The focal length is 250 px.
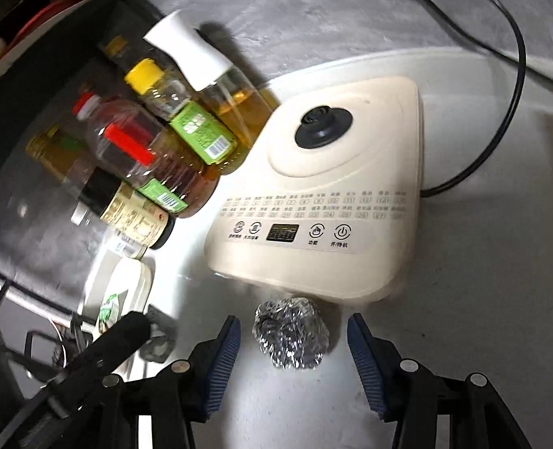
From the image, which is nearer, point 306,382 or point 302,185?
point 306,382

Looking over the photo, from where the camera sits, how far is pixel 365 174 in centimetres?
16.0

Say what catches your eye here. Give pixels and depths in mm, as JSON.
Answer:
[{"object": "crumpled foil ball", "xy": [292, 336], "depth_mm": 122}]

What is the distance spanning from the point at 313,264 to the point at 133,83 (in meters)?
0.269

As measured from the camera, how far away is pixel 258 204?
0.206m

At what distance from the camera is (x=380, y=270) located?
0.121 metres

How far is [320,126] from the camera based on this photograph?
0.673 ft

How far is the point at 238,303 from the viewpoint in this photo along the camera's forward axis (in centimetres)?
19.9

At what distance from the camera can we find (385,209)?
137mm

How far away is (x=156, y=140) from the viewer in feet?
0.840

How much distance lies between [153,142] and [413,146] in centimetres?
26.1

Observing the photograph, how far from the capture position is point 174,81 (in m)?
0.235

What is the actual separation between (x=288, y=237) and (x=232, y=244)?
0.053 metres

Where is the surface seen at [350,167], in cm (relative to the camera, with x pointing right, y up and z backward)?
(5.2, 4.2, -17.1)

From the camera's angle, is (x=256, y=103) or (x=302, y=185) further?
(x=256, y=103)

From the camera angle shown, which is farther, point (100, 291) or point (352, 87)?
point (100, 291)

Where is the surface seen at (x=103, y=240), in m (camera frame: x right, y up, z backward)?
(-0.301, -0.019, -0.357)

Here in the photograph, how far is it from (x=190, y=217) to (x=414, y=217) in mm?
277
